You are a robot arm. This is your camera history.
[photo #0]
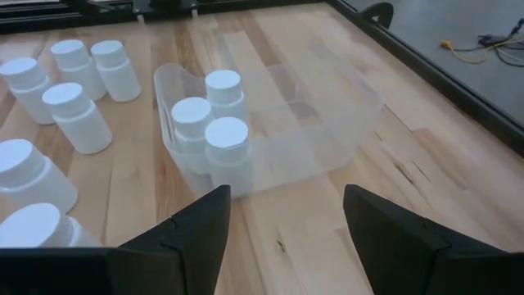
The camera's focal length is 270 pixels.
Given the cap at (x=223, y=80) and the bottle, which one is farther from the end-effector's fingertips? The bottle
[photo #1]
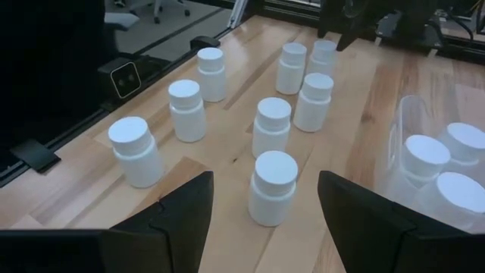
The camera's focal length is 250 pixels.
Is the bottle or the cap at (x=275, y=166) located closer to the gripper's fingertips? The cap
